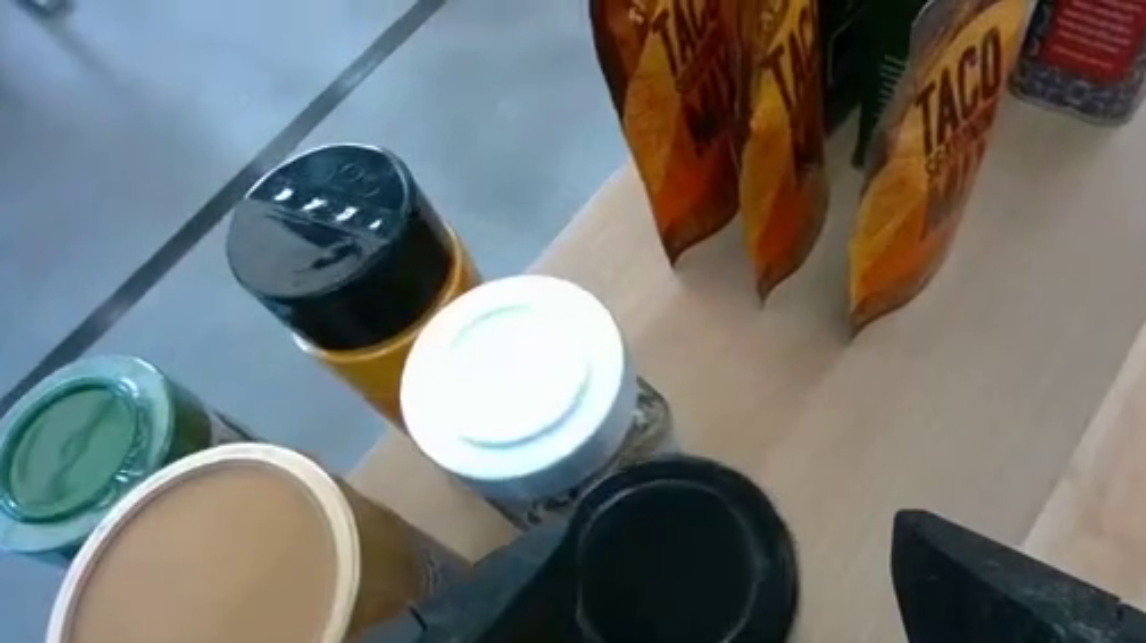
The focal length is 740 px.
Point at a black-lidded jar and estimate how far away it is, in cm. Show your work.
Pixel: (344, 251)
Opposite edges: (297, 335), (428, 204)
Span in pixels = √((428 - 297)² + (335 - 204)²) = 185 px
Physical span ≈ 4.2 cm
Depth = focal length × physical span / span in pixels = 740 × 4.2 / 185 = 16.8 cm
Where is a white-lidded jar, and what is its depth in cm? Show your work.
Pixel: (530, 410)
Opposite edges: (461, 295), (582, 490)
Span in pixels = √((582 - 461)² + (490 - 295)²) = 229 px
Physical span ≈ 4.6 cm
Depth = focal length × physical span / span in pixels = 740 × 4.6 / 229 = 14.9 cm
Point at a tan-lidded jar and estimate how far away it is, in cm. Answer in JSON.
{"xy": [242, 564], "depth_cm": 12.8}
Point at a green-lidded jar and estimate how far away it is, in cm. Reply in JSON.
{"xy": [105, 421], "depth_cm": 15.1}
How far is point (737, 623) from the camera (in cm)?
12.0
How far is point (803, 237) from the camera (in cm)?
25.6
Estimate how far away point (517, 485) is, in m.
0.13
